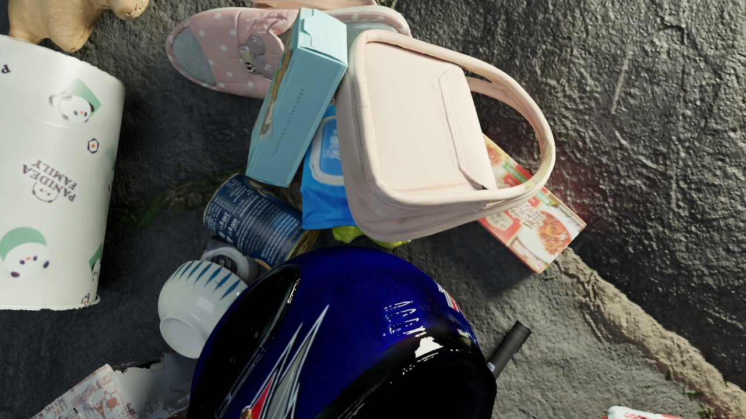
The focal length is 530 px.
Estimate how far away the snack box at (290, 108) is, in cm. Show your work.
Edges: (330, 15), (265, 183)
True size: about 18.4 cm
Size in pixels = sqrt((330 - 265)^2 + (183 - 15)^2) = 180 px
Distance = focal length * true size / size in pixels = 530 * 18.4 / 180 = 54.2 cm
